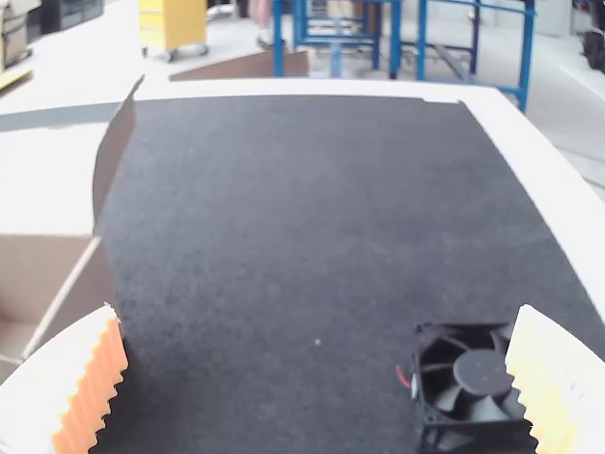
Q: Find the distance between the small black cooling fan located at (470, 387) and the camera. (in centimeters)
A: 30.1 cm.
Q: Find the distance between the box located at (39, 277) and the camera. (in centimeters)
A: 36.4 cm.
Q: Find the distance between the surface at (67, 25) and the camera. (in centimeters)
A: 658.3 cm.
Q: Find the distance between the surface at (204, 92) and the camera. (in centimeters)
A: 101.3 cm.
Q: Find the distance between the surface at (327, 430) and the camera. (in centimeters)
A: 31.2 cm.
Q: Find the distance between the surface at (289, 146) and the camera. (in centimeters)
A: 72.9 cm.
